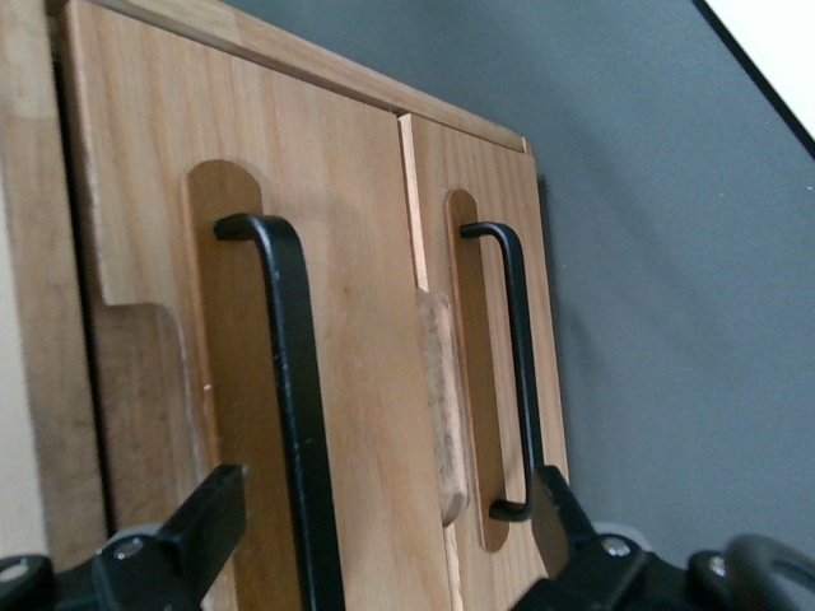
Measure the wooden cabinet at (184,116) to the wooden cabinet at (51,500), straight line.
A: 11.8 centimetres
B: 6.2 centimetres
A
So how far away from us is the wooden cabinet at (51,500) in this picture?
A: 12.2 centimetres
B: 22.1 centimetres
A
